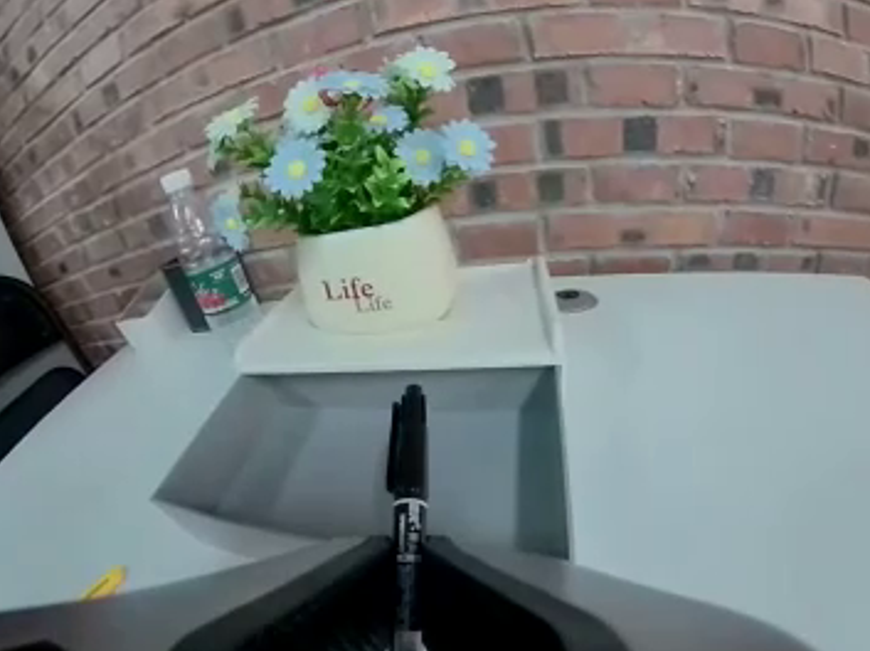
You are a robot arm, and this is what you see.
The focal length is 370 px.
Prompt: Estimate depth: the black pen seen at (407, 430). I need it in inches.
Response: 5.6 in.

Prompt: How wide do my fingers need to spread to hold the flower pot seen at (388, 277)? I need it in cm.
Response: 7.1 cm.

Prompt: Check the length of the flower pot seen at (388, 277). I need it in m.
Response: 0.116 m.

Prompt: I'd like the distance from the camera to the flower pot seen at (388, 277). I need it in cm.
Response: 24.7 cm.

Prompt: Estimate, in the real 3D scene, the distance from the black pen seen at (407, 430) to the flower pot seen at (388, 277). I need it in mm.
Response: 134 mm.

